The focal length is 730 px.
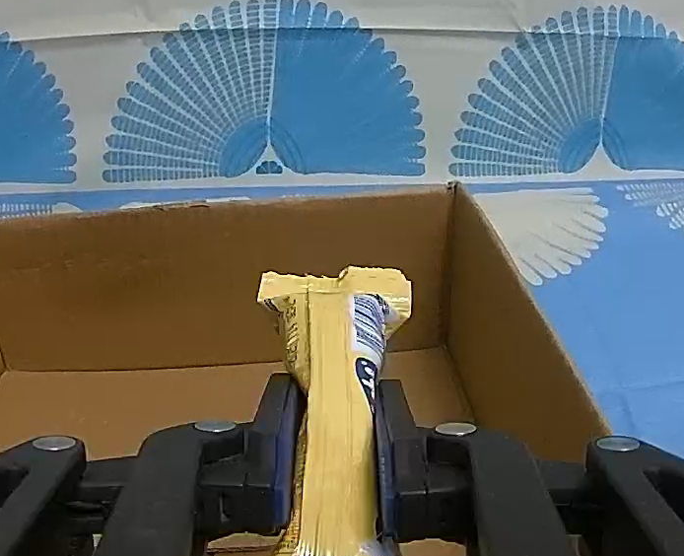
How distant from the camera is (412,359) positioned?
0.413 metres

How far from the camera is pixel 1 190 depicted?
2.016 feet

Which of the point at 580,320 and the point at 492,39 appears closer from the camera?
the point at 580,320

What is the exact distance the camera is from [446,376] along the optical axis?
395mm

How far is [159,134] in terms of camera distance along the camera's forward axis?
24.03 inches

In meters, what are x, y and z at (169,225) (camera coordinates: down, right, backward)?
(-0.027, -0.089, -0.372)

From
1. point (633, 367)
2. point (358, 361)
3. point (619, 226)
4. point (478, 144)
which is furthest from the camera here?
point (478, 144)

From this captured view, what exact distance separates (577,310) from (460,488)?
0.413 m

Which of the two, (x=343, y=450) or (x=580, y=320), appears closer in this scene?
(x=343, y=450)

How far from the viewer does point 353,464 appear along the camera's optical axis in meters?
0.115

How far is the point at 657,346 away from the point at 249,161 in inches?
14.43

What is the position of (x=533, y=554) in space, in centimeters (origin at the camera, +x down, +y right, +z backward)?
(2.8, 1.9, -6.9)

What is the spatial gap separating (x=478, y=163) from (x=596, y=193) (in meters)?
0.111

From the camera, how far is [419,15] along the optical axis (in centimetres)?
59.3

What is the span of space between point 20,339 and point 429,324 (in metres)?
0.237

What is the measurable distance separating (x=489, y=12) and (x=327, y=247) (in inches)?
12.90

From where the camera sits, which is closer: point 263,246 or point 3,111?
point 263,246

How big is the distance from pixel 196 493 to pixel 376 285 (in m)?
0.091

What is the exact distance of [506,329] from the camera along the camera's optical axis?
307 mm

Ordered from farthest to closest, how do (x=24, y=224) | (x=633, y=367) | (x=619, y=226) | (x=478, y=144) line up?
1. (x=478, y=144)
2. (x=619, y=226)
3. (x=633, y=367)
4. (x=24, y=224)

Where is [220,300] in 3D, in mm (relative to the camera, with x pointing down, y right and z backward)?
(12, -66, -396)

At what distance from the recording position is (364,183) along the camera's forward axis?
0.639 metres

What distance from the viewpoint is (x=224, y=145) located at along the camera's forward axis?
0.619 metres
